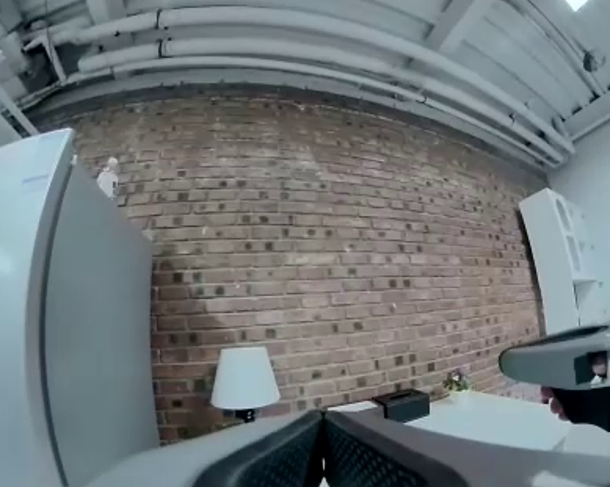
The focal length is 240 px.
**Question:** Tell me the distance from the viewpoint to the brick wall at (336, 245). Give it in millimeters. Answer in JSON.
**Answer:** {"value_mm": 1051}

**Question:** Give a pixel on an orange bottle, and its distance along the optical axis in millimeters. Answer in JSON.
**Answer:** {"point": null, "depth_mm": null}

